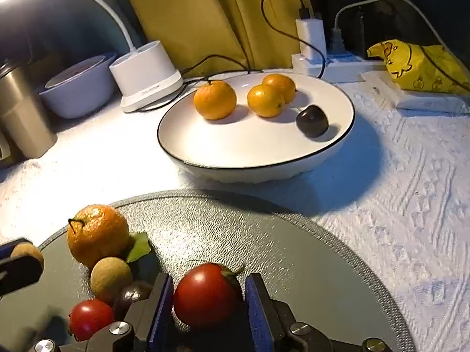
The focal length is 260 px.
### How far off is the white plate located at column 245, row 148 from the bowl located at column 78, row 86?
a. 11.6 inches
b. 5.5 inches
a

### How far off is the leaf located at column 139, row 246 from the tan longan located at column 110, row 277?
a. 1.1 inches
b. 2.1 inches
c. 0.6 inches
a

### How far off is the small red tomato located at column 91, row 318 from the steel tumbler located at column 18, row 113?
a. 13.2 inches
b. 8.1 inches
a

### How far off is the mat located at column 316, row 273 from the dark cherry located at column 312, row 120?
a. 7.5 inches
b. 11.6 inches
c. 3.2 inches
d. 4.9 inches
d

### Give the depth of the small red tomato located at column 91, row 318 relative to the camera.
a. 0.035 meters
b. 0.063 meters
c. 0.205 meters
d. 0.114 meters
d

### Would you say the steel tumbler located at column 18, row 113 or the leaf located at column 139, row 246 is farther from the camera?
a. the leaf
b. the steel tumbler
b

